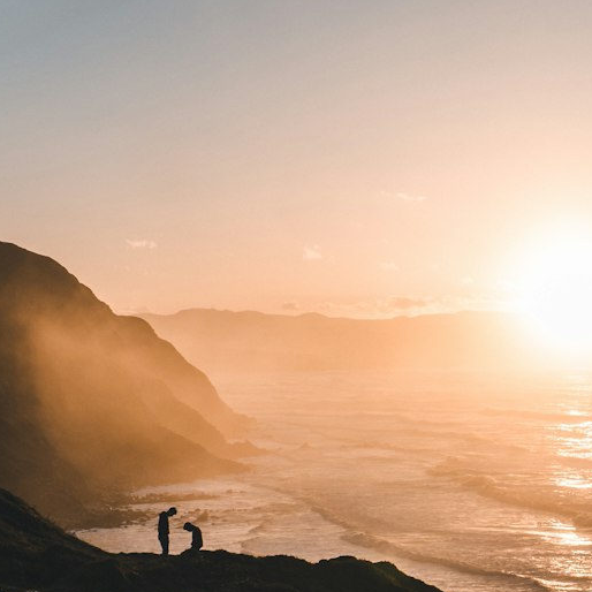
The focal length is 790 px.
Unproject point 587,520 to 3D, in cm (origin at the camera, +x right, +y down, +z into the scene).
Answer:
(1798, 1380, 4598)

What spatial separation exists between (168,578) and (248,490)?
128 feet

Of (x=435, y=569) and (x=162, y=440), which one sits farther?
(x=162, y=440)

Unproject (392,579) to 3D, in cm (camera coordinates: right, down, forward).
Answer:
(293, 873, 2329)

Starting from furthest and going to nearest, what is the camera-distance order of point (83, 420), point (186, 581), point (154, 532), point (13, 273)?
point (13, 273)
point (83, 420)
point (154, 532)
point (186, 581)

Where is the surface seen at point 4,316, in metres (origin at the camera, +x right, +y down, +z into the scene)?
(-26.34, 2.18, 75.51)

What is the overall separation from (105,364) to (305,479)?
24046 millimetres

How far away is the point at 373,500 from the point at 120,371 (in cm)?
3178

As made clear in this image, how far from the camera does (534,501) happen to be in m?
52.4

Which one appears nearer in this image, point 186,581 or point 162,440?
point 186,581

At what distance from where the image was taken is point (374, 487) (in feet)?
195

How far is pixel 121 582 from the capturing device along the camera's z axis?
61.5ft

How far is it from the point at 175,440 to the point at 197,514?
63.0ft

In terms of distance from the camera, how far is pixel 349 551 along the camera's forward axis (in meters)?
40.2

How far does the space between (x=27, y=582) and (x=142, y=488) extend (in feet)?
132

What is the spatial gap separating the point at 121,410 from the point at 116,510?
18.9 m

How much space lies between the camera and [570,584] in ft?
110

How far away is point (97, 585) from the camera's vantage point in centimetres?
1851

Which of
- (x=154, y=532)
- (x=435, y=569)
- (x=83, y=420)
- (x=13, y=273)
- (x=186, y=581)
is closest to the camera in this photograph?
(x=186, y=581)

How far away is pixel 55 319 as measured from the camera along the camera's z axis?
7997 cm

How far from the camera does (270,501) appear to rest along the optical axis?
178ft

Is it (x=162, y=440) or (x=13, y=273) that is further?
(x=13, y=273)

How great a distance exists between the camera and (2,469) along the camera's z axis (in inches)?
2130
